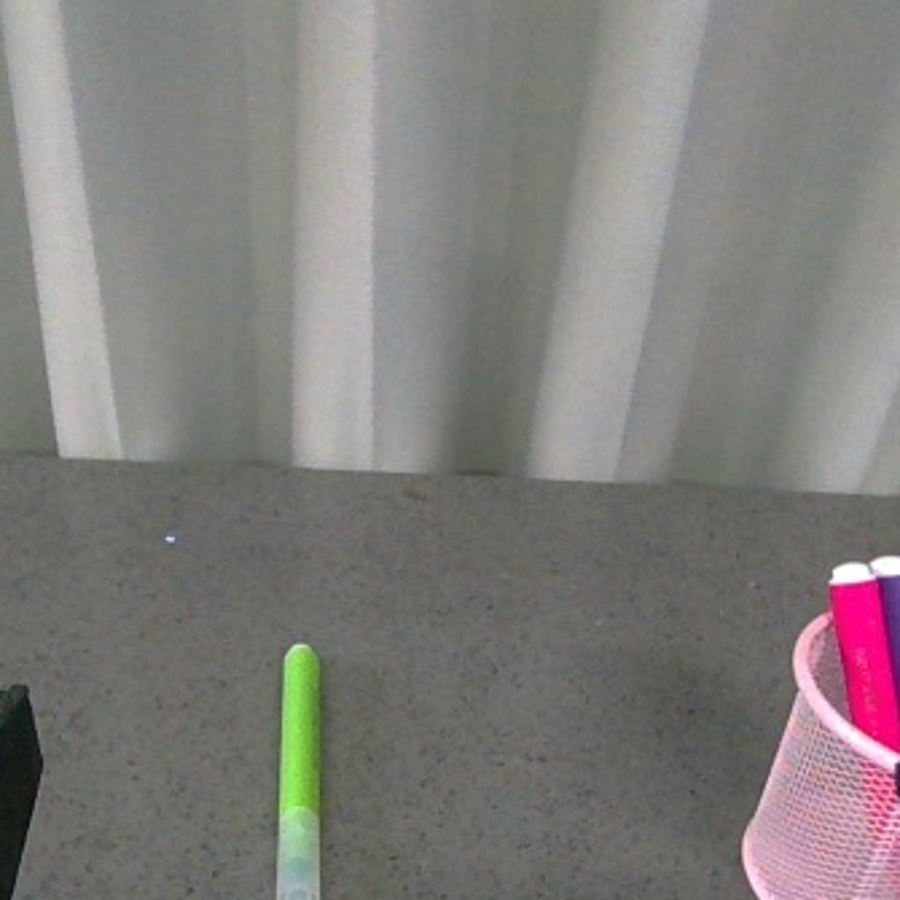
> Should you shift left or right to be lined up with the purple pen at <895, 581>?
right
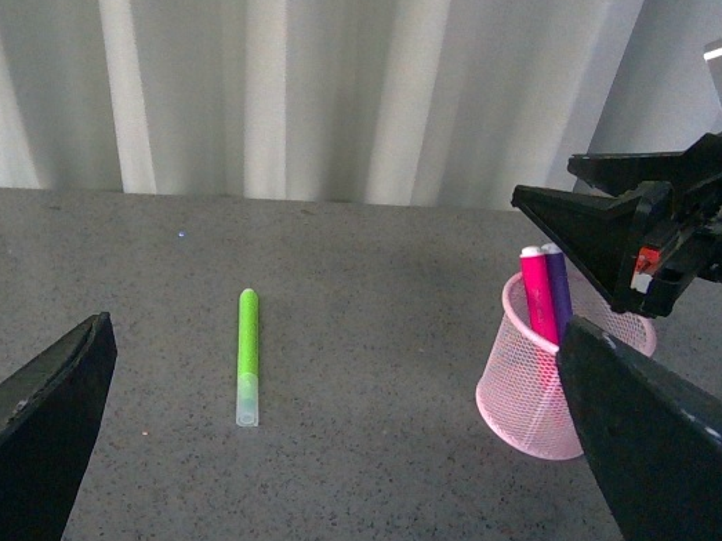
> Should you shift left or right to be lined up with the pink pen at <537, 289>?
right
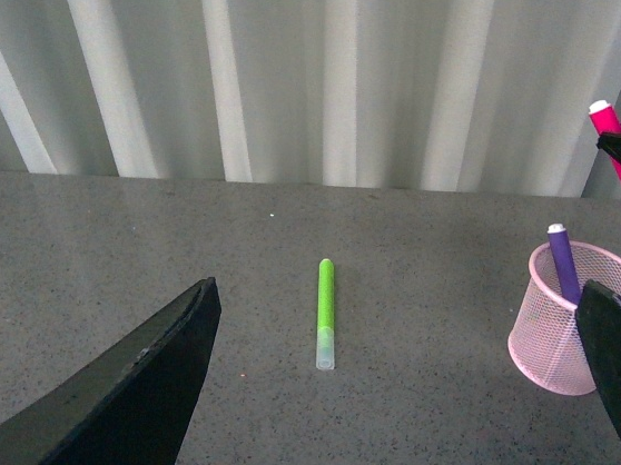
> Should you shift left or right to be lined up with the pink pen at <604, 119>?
right
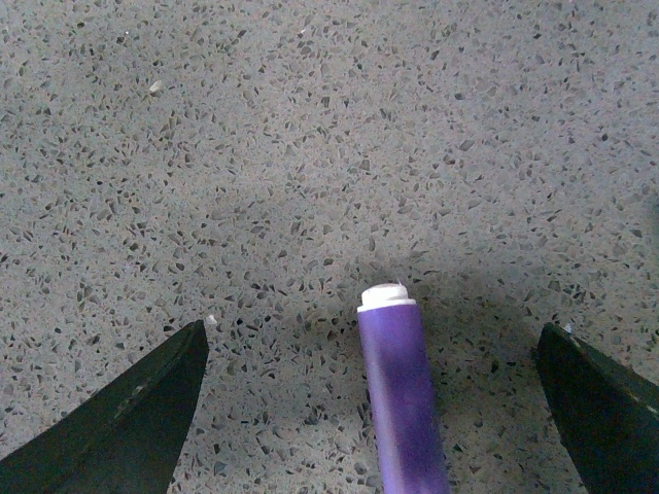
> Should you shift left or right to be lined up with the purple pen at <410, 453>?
right
